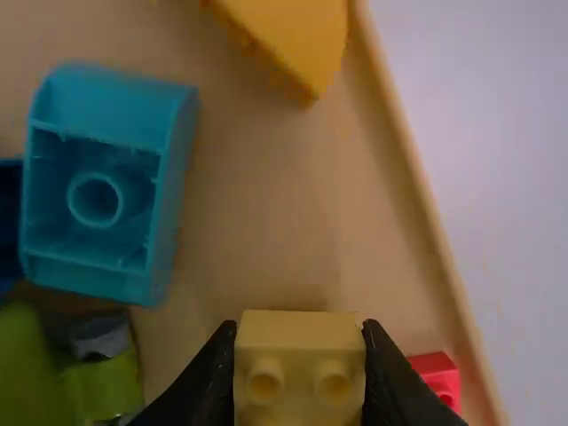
With only leftward moves allowed in the camera's view, which of the red block at pixel <437, 368> or the blue block at pixel <11, 168> should be moved to close the gap between them?
the red block
Tap the red block at pixel <437, 368> on its left side, camera view. Does the red block at pixel <437, 368> end up farther or closer, relative to the blue block at pixel <11, 168>?
farther
Treating the picture as a map oriented with south at the top, which is further south: the blue block at pixel <11, 168> or the pale yellow block at pixel <298, 359>?
the blue block
With y growing downward, would a filter keeping objects whose y is greater than the y of the pale yellow block at pixel <298, 359> keep the blue block at pixel <11, 168>?
no
